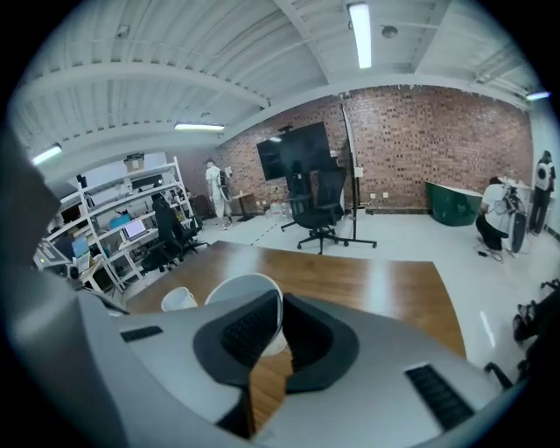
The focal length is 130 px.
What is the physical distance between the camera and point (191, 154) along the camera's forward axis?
15.621ft

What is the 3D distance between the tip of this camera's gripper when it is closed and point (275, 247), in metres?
1.959

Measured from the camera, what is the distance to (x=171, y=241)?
4.904 ft

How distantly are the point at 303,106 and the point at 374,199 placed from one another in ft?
7.997

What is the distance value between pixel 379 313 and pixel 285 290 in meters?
0.237

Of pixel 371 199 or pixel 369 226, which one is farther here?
pixel 371 199

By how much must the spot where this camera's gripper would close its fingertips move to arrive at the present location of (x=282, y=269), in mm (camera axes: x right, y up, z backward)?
(19, -107, -320)

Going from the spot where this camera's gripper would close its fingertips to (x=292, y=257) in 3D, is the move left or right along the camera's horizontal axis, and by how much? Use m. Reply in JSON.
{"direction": "right", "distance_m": 0.059}

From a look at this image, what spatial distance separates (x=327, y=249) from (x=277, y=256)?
135.8cm

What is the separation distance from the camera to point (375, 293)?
0.253 m

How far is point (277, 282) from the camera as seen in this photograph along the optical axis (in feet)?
1.232

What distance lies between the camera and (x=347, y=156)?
2.244 metres

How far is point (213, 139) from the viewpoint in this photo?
340.7 cm

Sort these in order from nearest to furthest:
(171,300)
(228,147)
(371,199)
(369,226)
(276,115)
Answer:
(171,300)
(369,226)
(371,199)
(276,115)
(228,147)

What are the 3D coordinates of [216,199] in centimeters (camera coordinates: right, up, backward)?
(-156.8, 54.3, -314.0)

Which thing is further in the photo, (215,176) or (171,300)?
(215,176)

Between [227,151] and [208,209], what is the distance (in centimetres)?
264.5

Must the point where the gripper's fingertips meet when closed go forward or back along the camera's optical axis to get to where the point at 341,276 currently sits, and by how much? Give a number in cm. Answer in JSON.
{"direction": "forward", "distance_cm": 23.2}

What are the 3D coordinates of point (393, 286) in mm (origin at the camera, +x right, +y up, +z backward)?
(290, -165, -250)

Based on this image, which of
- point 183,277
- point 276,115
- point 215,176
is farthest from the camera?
point 215,176

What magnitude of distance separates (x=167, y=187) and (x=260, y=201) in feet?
7.770

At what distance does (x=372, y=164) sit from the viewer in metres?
2.059

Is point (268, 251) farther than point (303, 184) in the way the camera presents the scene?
No

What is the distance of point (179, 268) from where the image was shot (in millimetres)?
539

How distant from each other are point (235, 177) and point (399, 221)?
4.246 meters

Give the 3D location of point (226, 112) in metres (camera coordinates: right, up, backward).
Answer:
(-1.329, 2.776, -2.660)

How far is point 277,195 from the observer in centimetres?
292.9
